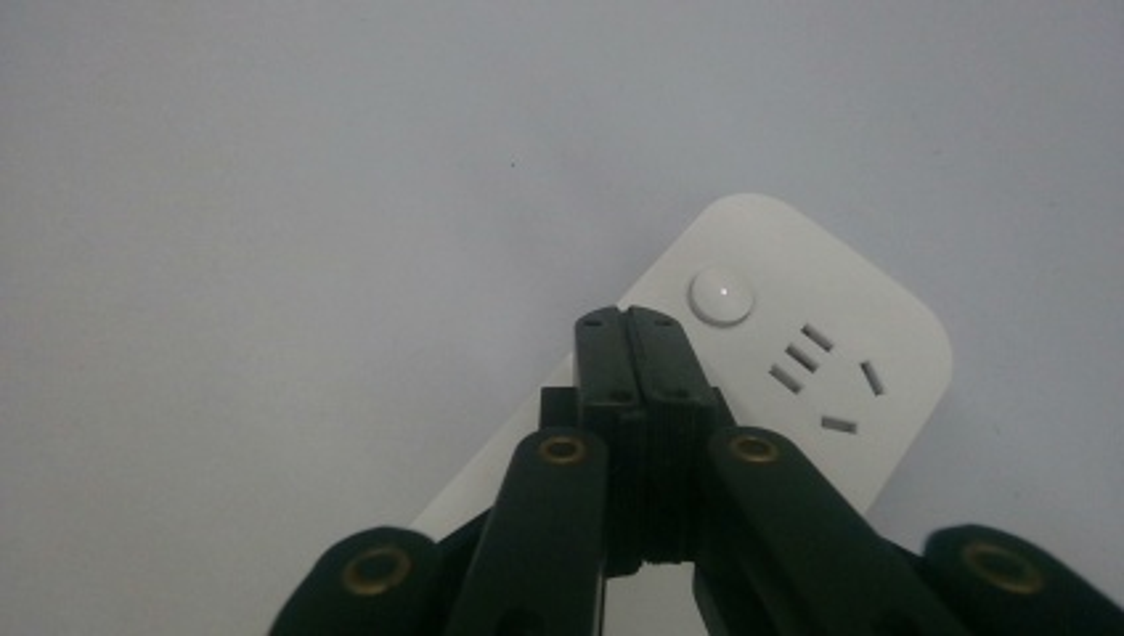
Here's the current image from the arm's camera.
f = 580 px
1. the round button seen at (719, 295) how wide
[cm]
1.4
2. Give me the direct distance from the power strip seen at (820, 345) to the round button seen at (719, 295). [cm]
2.5
